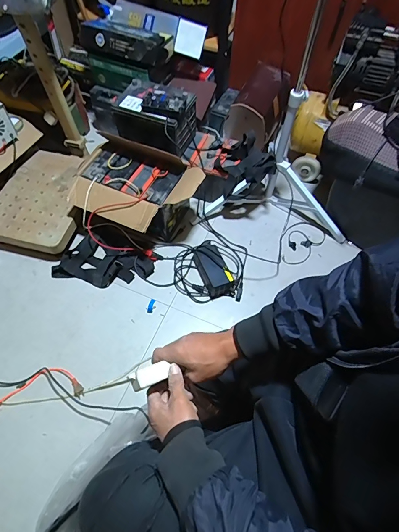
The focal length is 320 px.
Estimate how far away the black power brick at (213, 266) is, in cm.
111.6
